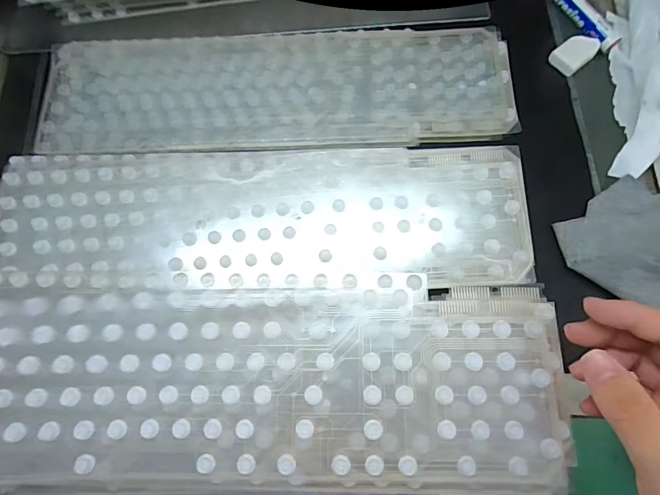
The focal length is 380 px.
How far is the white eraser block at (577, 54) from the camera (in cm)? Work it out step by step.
Endpoints: (556, 69), (595, 38)
Physical span ≈ 4.3 cm
Span in pixels = sqrt((595 - 556)^2 + (69 - 38)^2) = 50 px
Depth = focal length * physical span / span in pixels = 380 * 4.3 / 50 = 32.7 cm
